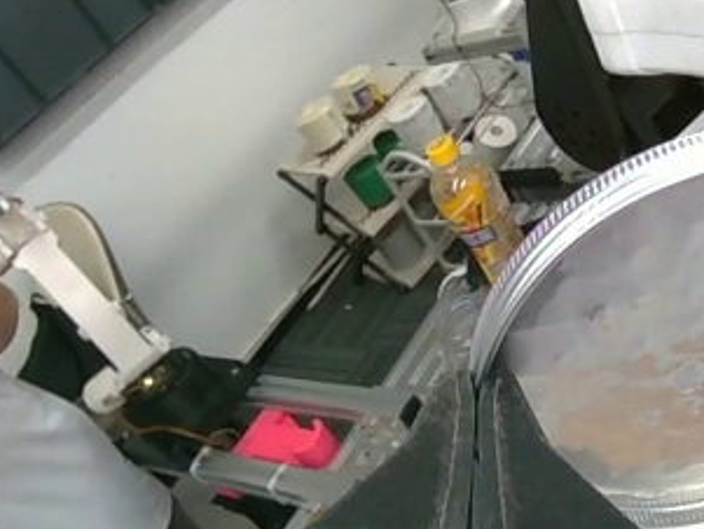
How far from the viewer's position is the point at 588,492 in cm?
9.1

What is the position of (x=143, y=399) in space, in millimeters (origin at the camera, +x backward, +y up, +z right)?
(-1091, -153, -232)

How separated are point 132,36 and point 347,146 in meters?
0.595

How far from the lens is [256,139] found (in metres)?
2.634

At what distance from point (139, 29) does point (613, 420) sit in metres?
2.378

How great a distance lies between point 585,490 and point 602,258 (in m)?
0.051

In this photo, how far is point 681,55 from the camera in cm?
40.5

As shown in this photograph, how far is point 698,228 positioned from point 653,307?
1.5 cm

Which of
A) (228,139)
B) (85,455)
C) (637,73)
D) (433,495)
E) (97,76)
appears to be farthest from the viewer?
(228,139)

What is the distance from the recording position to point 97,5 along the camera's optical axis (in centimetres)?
228.4

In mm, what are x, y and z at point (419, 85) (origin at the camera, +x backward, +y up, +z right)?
(-2437, 473, 184)

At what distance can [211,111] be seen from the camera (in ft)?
8.367

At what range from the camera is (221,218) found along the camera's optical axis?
2.565 m

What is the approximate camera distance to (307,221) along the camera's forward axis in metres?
2.756

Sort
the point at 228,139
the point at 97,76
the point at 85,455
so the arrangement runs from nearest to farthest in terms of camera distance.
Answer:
the point at 85,455
the point at 97,76
the point at 228,139

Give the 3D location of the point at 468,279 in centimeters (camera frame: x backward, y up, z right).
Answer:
(-102.9, -1.7, 13.3)

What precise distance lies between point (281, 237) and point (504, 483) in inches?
103.10

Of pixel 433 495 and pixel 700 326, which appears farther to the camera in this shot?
pixel 700 326

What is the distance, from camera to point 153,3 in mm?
2389

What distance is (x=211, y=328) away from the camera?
2564 mm

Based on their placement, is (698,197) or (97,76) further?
(97,76)

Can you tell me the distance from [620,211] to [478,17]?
1380mm
